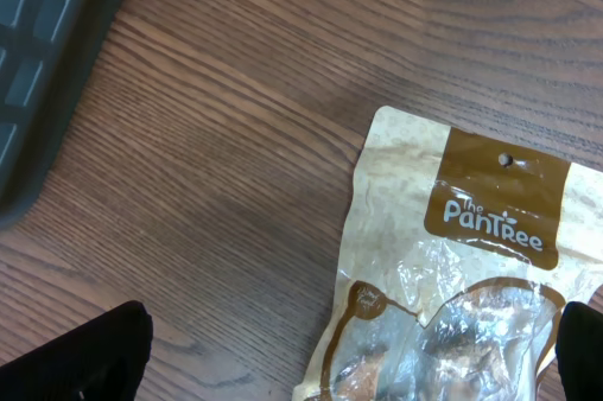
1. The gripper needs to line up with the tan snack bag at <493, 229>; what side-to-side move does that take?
Just about 0.075 m right.
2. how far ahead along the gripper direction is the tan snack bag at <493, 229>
Close to 0.098 m.
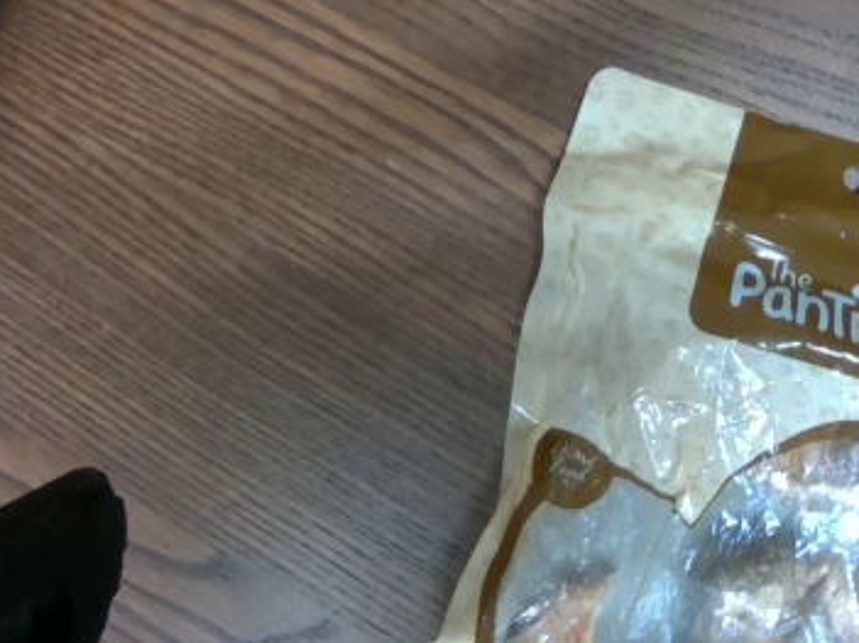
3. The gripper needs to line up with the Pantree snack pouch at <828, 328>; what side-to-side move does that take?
Just about 0.075 m right.
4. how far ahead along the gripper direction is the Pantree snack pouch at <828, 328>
Close to 0.097 m.
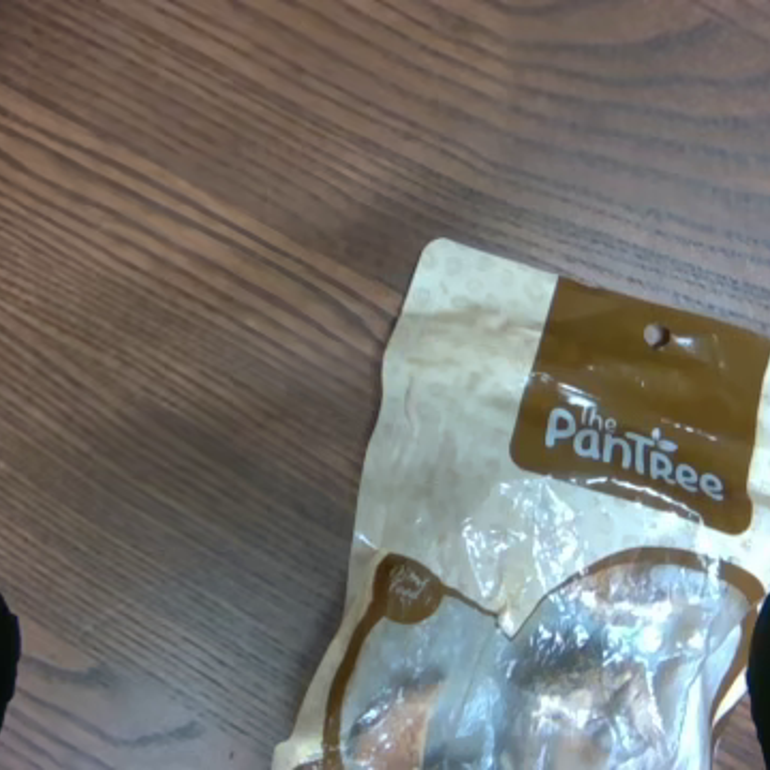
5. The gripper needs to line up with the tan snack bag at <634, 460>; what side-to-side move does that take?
Just about 0.075 m right.
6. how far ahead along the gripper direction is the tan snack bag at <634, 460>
Close to 0.098 m.
